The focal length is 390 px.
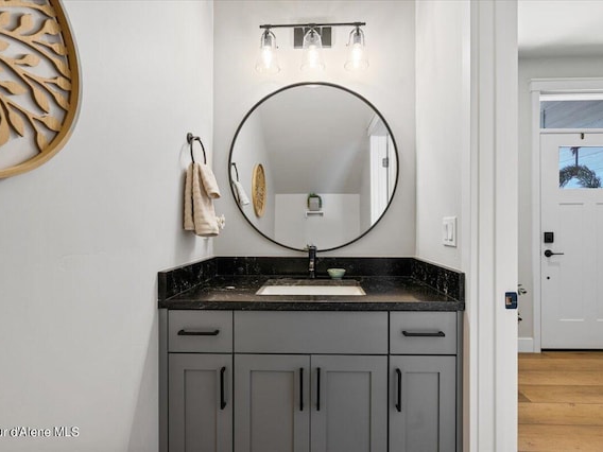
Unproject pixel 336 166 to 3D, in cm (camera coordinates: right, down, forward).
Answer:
(20, -34, 220)

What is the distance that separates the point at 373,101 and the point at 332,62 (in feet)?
1.06

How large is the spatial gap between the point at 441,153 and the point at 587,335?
2.94 m

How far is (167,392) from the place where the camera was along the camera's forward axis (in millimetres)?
1488

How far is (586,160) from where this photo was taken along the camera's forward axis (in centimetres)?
345

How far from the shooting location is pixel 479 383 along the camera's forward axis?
1.35m

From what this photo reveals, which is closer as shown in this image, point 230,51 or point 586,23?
point 230,51

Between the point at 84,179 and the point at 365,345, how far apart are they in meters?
1.08

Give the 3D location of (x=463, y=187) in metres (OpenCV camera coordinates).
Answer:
(0.59, -0.14, 1.39)

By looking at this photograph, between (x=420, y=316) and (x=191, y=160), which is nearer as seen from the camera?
(x=420, y=316)

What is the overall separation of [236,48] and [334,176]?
36.4 inches

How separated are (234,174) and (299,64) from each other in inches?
28.8

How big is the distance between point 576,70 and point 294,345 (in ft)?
12.1

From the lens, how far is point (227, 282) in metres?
2.01

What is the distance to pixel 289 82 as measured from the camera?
2197mm

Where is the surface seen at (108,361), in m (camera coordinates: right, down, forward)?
(-0.57, 0.40, 1.14)

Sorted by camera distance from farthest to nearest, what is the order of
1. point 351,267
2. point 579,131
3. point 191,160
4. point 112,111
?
1. point 579,131
2. point 351,267
3. point 191,160
4. point 112,111

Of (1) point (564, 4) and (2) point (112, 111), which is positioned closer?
(2) point (112, 111)

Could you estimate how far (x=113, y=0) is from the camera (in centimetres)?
116

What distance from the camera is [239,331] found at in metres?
1.48

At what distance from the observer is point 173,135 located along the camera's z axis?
1600mm

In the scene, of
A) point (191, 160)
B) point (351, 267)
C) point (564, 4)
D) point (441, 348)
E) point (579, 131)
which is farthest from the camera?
point (579, 131)

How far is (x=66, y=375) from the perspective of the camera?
38.7 inches
